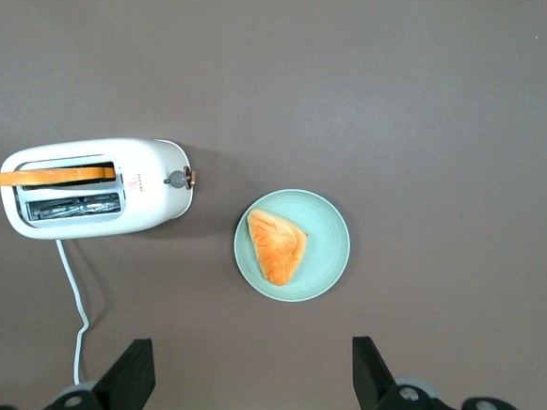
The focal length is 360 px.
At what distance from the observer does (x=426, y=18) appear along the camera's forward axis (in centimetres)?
59.7

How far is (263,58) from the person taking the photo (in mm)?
614

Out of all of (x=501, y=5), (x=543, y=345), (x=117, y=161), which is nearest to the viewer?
(x=117, y=161)

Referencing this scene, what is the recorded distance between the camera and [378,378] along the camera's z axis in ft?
0.346

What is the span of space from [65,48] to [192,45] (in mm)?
218

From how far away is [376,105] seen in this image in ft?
2.020

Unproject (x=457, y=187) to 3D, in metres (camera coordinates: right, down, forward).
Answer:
(0.321, -0.030, 0.627)

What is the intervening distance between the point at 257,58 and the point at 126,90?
0.231 m

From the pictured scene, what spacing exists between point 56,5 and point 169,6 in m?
0.192

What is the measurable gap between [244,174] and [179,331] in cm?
31.9

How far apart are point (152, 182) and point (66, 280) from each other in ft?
1.107

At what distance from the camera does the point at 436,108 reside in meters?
0.613

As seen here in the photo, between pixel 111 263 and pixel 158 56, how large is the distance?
0.376 m

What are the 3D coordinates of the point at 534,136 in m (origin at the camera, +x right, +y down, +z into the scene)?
(0.448, -0.117, 0.613)

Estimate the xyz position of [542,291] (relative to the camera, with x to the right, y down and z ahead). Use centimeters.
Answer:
(49.0, 15.9, 64.3)

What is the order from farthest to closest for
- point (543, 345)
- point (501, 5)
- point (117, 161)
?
point (543, 345) → point (501, 5) → point (117, 161)

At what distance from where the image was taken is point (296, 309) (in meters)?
0.662

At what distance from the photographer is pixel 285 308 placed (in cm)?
66.2

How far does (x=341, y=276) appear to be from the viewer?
2.138 feet

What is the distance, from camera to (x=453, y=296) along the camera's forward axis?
649 mm

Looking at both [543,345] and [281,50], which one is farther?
[543,345]

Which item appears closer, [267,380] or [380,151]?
[380,151]

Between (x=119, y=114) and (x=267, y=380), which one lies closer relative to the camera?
(x=119, y=114)
